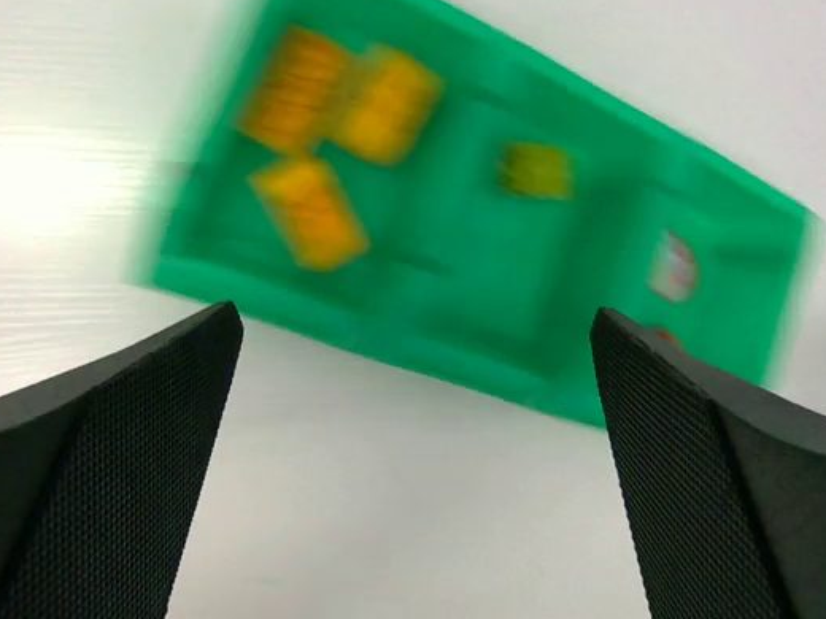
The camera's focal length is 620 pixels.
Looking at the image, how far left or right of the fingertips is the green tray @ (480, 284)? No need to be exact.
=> right 0.03 m
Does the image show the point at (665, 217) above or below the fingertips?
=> above
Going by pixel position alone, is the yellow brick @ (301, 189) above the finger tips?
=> yep
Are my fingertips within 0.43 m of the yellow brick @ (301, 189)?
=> yep
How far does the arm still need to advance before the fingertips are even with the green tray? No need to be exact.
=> 0.14 m
